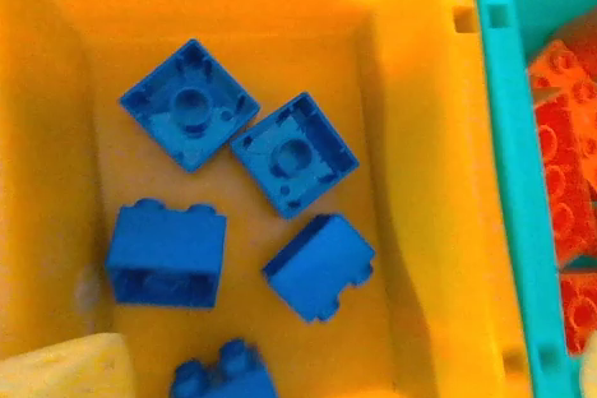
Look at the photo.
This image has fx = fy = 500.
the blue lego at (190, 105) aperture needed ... 3.1 centimeters
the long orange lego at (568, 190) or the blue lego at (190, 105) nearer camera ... The blue lego
